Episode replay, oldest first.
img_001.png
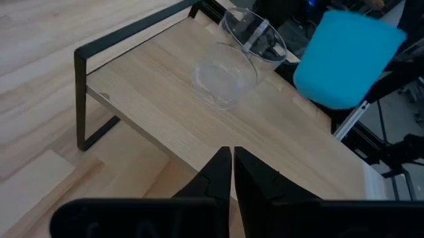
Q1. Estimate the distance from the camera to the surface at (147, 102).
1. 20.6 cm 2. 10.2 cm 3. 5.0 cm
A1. 1. 20.6 cm

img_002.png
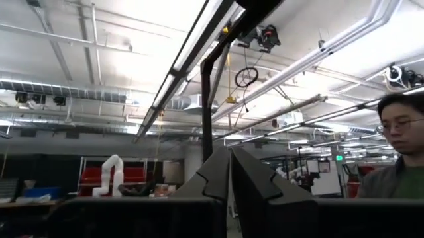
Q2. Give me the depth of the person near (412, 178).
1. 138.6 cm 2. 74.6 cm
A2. 2. 74.6 cm

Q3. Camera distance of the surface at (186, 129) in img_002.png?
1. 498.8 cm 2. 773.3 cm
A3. 1. 498.8 cm

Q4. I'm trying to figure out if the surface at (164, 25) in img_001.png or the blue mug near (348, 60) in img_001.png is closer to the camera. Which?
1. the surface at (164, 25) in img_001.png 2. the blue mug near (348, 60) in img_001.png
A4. 2. the blue mug near (348, 60) in img_001.png

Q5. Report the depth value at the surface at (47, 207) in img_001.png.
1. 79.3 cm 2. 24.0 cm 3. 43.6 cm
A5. 2. 24.0 cm

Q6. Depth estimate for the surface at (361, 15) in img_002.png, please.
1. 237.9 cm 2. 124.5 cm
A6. 1. 237.9 cm

